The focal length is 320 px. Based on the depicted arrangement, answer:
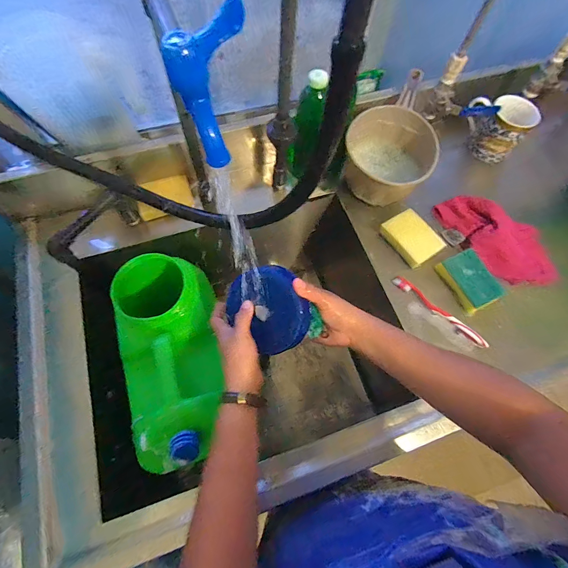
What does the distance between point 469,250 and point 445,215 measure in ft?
0.315

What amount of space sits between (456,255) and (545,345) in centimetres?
23.3

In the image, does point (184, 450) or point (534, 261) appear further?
point (534, 261)

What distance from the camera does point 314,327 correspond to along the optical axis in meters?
0.433

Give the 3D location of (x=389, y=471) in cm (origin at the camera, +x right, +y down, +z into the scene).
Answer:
(22.7, 40.3, 68.4)

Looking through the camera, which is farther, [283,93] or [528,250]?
[528,250]

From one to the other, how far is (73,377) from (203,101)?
1.566 ft

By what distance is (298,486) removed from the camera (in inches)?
20.43

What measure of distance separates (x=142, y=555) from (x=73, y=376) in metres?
0.362

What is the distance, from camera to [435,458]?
2.203 ft

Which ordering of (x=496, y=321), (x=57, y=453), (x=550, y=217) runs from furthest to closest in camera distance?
(x=550, y=217), (x=496, y=321), (x=57, y=453)

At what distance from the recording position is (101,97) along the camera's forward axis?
55.1 centimetres

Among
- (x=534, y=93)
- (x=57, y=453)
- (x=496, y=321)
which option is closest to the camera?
(x=57, y=453)

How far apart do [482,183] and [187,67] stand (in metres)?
0.771

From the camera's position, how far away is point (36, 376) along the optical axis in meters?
0.501

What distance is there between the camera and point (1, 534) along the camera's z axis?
1.629 ft

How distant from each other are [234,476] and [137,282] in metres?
0.336

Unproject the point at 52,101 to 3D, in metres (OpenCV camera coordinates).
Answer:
(-0.381, -0.301, 0.524)

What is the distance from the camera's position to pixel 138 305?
1.736 feet

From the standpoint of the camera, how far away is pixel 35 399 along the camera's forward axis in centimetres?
48.9

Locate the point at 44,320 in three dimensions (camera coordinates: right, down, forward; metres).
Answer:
(-0.405, 0.061, 0.538)

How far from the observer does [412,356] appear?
0.397 meters
